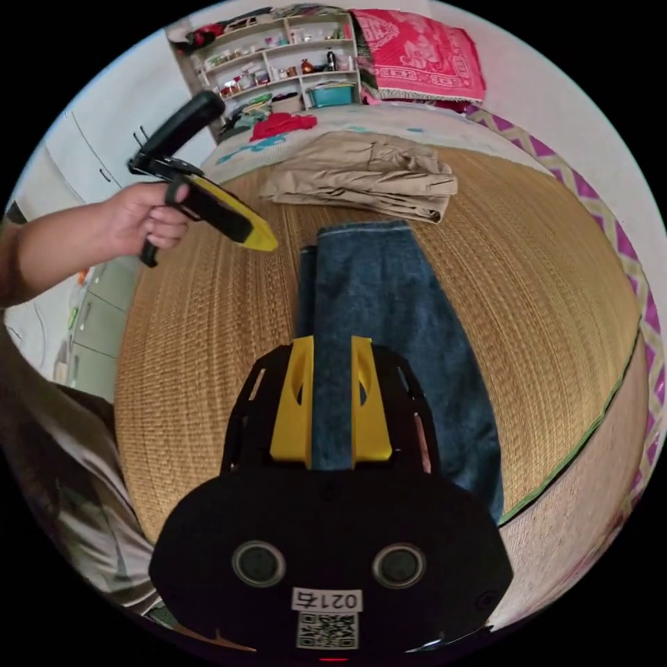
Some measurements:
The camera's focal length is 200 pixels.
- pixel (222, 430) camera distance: 21.7 cm
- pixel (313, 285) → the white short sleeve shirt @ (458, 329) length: no white short sleeve shirt in this image
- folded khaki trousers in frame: 1
